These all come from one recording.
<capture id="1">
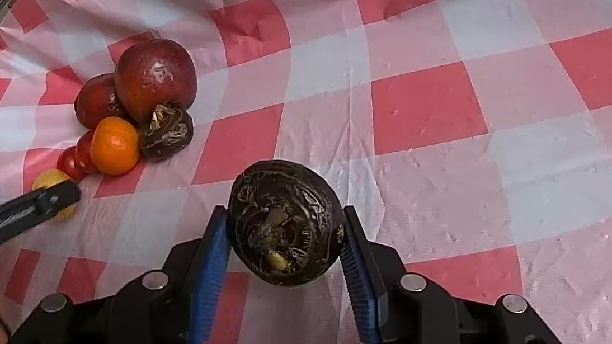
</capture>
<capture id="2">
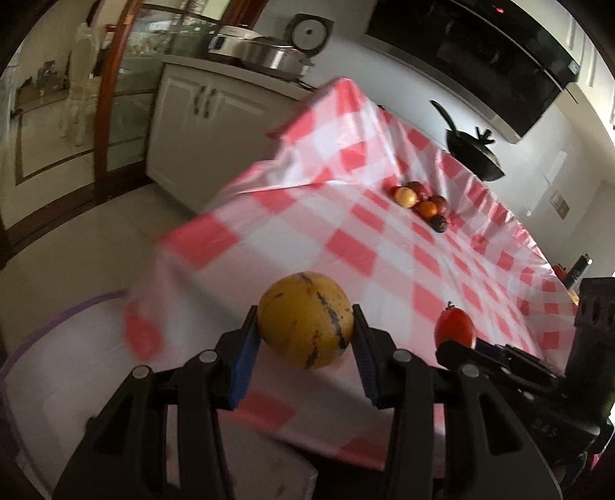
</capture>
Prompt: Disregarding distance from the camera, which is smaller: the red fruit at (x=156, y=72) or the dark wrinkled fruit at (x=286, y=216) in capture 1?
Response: dark wrinkled fruit

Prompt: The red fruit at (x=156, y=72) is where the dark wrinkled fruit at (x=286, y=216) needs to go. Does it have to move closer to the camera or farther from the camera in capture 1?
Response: farther

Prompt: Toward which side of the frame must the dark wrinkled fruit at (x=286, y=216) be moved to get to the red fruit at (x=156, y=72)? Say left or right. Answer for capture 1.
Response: left

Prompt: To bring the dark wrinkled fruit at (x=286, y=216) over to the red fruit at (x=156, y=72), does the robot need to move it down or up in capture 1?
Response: up

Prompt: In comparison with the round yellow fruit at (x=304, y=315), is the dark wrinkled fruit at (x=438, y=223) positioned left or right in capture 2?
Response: right

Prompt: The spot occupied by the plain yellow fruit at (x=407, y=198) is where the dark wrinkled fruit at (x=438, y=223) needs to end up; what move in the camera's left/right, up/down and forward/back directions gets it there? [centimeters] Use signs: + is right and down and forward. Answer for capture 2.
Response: (-9.0, -4.8, -1.6)

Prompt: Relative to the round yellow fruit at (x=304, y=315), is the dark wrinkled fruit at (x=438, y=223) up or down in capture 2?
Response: up

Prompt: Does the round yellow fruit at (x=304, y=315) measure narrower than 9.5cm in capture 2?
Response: yes

